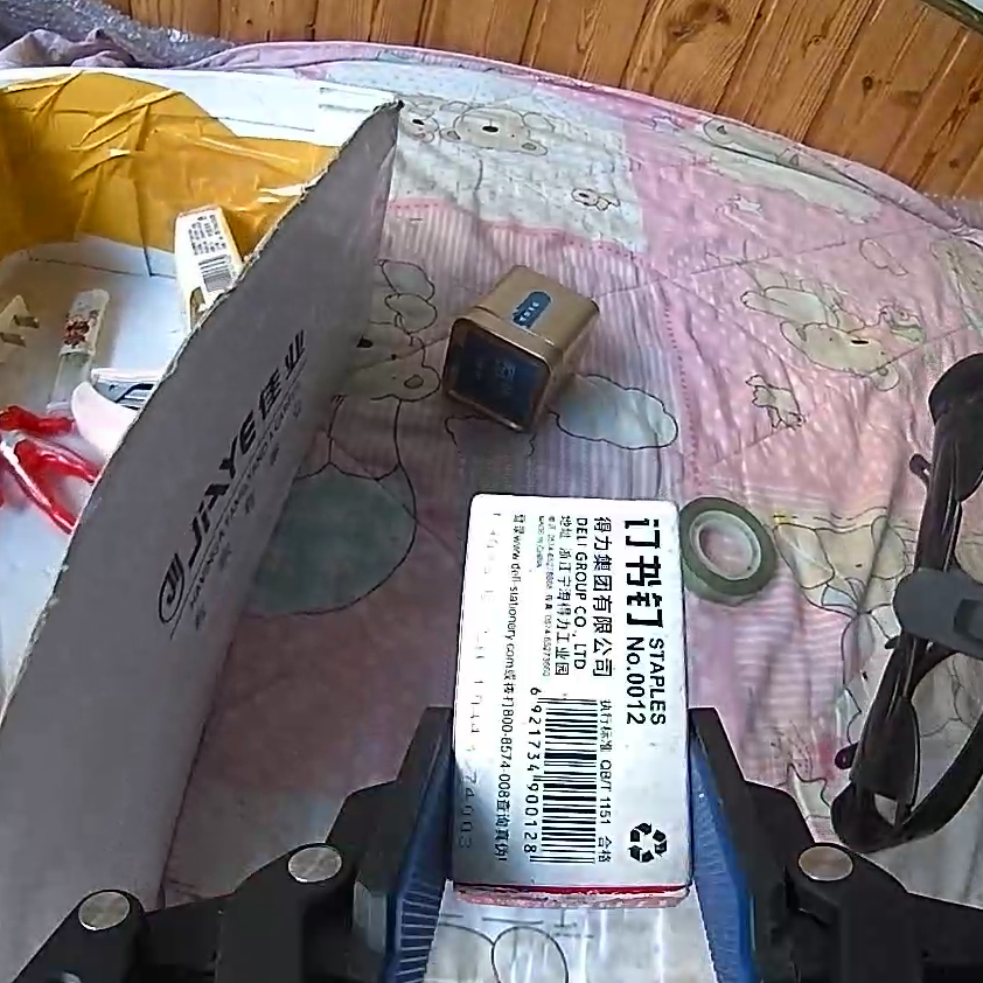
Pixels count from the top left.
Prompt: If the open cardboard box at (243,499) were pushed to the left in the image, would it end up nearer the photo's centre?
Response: no

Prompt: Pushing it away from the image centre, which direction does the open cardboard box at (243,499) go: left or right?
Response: left

